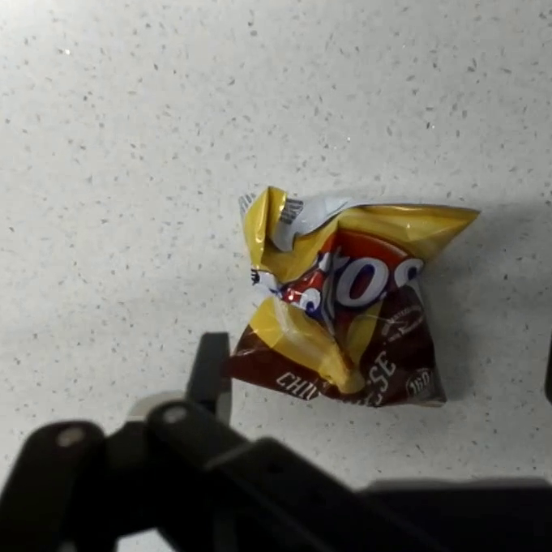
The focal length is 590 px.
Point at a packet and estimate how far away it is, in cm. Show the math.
Location: (341, 308)
Edge pixels: (341, 399), (362, 204)
Span in the image = sqrt((362 - 341)^2 + (399 - 204)^2) = 196 px
True span: about 8.4 cm
Depth = focal length * true span / span in the image = 590 * 8.4 / 196 = 25.3 cm
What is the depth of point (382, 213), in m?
0.235
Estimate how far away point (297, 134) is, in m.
0.271
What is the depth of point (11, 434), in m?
0.336
